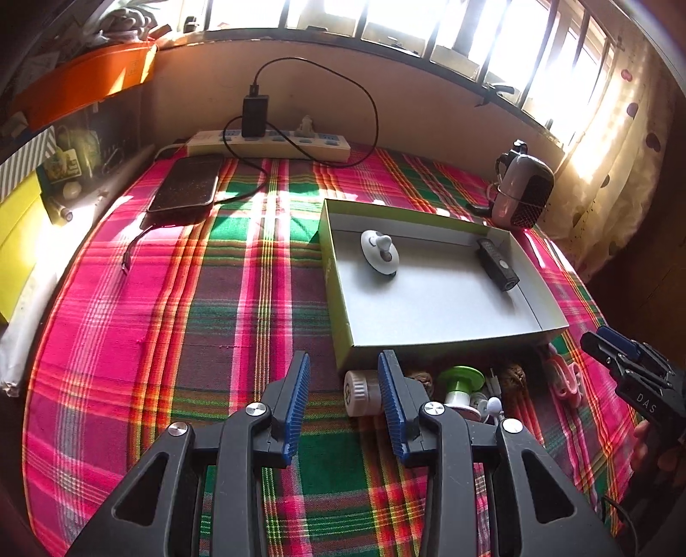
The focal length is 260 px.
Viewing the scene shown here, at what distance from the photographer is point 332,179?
13.02 inches

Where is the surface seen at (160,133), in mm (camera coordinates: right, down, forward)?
(-354, -305, 351)

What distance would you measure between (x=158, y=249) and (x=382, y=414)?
22.4cm

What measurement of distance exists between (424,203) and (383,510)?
35.2 cm

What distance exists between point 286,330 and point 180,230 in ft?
0.485

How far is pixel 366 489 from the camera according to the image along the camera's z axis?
0.118 m

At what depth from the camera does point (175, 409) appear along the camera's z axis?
12.2cm

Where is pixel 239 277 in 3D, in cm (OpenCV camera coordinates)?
(-8.1, -1.1, 19.6)

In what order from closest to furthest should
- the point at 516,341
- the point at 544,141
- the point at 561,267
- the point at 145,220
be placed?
the point at 516,341 < the point at 145,220 < the point at 561,267 < the point at 544,141

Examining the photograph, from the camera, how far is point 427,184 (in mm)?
404

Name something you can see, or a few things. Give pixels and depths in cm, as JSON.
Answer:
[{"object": "phone", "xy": [187, 189], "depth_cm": 24.0}, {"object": "black charger", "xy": [255, 117], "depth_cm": 31.8}, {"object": "white round gadget", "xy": [380, 251], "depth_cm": 21.6}, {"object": "small heater", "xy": [523, 193], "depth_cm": 30.7}, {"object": "white cap", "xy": [357, 392], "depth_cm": 13.0}]

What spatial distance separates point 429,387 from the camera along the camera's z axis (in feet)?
0.466

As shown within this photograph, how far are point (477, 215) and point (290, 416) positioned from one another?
41.4 centimetres

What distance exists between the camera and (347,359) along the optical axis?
146mm

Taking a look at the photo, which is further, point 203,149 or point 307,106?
point 307,106

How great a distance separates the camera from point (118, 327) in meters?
0.140

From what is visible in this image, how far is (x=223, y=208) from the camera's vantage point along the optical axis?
24.7cm

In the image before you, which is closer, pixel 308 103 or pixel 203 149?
pixel 203 149
